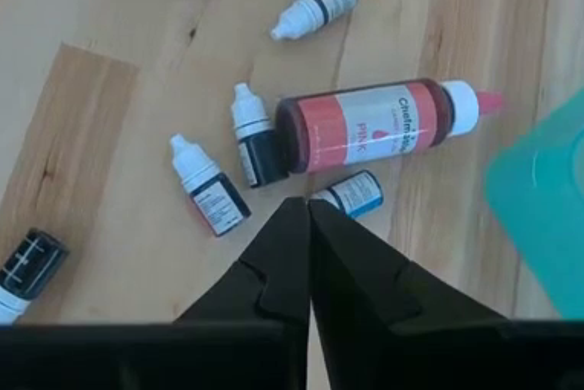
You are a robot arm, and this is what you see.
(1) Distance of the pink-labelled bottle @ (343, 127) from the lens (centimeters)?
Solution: 21.8 centimeters
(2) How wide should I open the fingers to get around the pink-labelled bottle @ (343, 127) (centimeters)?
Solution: 3.2 centimeters
